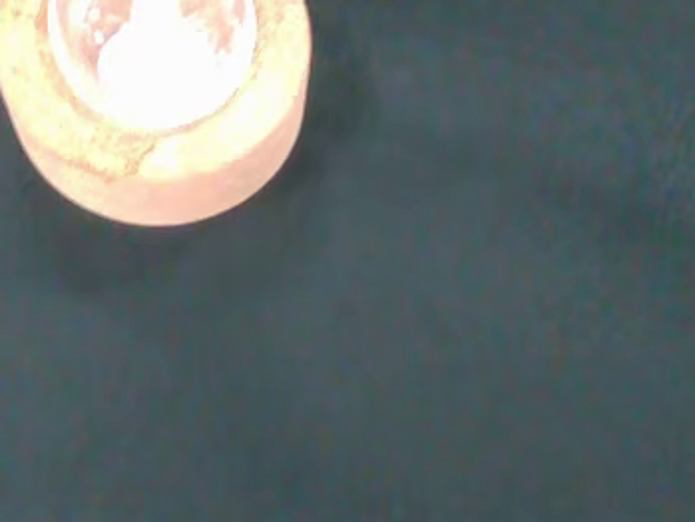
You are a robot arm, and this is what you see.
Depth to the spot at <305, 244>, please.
0.319 m
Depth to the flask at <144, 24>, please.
0.283 m
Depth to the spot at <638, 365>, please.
0.317 m
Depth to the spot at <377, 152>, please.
0.330 m
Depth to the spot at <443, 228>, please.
0.324 m
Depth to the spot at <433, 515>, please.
0.298 m
